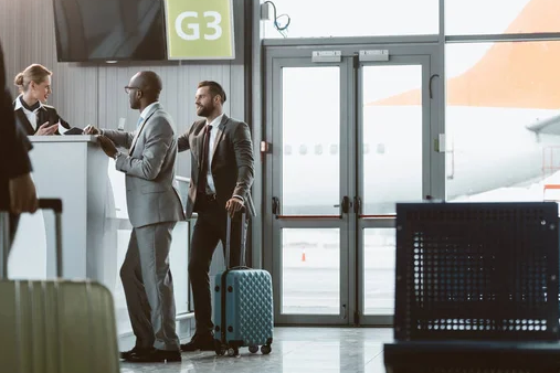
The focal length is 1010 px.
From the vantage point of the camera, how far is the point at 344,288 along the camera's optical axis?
29.8ft

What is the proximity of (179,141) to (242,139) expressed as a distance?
1.97 feet

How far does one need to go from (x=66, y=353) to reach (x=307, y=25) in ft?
24.8

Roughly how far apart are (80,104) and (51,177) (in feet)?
12.7

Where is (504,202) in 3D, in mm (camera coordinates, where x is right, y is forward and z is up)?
(718, 3213, -51)

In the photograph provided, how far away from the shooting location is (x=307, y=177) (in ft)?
30.3

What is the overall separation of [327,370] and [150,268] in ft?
3.84

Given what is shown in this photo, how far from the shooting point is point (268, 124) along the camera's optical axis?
9.29 metres

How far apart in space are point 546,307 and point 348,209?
19.7 feet

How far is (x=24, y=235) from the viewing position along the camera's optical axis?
508 cm

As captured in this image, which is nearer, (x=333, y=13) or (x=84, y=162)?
(x=84, y=162)

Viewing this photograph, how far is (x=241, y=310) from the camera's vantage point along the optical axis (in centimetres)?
621

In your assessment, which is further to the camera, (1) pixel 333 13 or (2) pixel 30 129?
(1) pixel 333 13

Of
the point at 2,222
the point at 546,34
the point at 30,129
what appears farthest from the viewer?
the point at 546,34

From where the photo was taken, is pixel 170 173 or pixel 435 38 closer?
pixel 170 173

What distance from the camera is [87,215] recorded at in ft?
18.3

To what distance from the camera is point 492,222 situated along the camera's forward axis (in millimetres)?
3181

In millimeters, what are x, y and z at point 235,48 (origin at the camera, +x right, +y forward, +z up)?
(-406, 9237, 1274)

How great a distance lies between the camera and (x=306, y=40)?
365 inches

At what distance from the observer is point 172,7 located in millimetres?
9029

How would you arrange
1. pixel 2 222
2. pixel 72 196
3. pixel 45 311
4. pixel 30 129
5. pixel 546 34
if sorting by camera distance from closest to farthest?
pixel 45 311 < pixel 2 222 < pixel 72 196 < pixel 30 129 < pixel 546 34

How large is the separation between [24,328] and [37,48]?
7.81 metres

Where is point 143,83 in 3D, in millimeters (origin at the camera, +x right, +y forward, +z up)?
(-819, 6016, 617)
